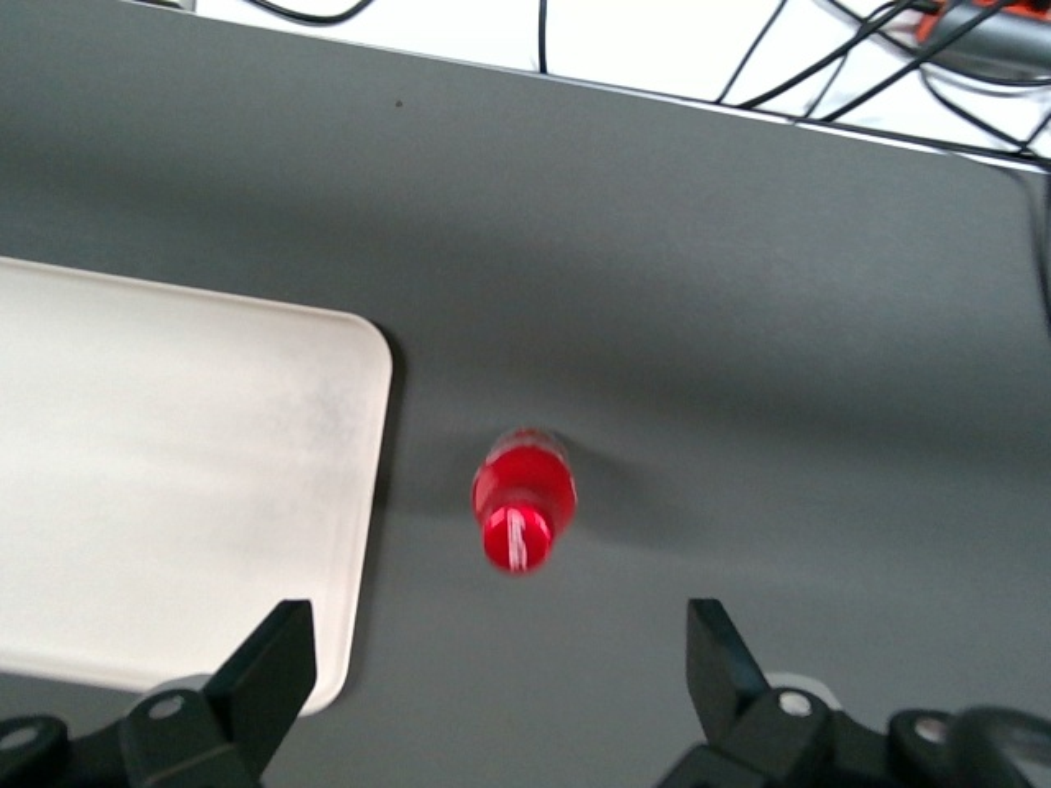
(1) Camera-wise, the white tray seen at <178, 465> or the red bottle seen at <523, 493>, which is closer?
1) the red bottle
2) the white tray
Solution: 1
